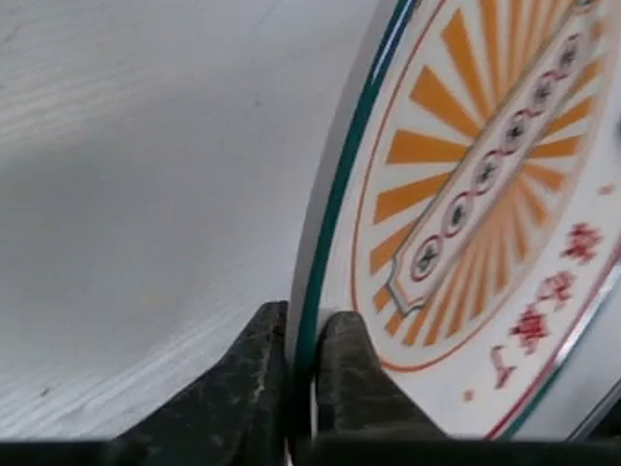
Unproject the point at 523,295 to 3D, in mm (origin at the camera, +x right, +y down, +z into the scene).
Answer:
(70, 21, 231)

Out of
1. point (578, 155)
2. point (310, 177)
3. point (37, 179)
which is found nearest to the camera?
point (578, 155)

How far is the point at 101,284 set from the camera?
0.313 meters

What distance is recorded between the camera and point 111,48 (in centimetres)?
32.3

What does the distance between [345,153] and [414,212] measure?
4.3 centimetres

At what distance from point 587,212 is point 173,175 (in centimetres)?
18.6

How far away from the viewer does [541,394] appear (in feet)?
0.789

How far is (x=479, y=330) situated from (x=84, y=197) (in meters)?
0.183

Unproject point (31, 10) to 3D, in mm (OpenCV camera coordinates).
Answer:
(-116, -93, 303)

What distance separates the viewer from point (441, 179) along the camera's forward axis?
169mm

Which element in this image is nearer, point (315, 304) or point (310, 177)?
point (315, 304)

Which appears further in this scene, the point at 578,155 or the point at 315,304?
the point at 578,155

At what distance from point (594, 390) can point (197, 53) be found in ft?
1.252

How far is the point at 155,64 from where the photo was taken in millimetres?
335

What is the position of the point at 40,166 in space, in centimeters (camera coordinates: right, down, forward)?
(-11.2, -2.8, 30.2)

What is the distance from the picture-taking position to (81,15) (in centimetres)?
31.5

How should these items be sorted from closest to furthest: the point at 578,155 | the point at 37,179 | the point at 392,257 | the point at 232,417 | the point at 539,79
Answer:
the point at 232,417, the point at 392,257, the point at 539,79, the point at 578,155, the point at 37,179

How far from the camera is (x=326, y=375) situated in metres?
0.106

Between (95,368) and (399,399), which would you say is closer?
(399,399)

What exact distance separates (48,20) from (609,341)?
0.450 metres

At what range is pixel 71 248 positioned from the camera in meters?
0.307

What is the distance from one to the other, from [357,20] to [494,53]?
260mm

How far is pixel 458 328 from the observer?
20.5 cm
